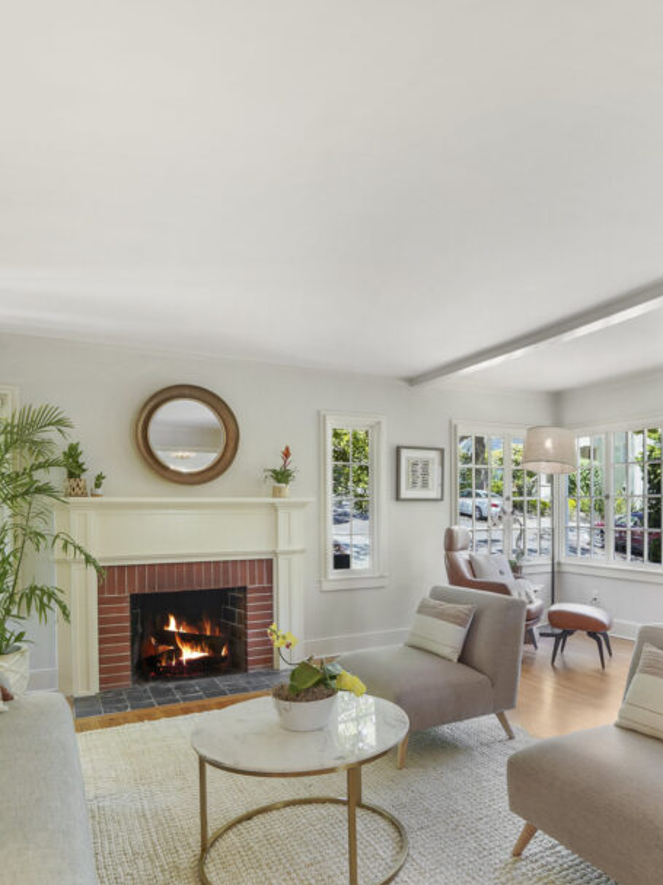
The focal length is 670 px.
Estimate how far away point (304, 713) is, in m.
2.344
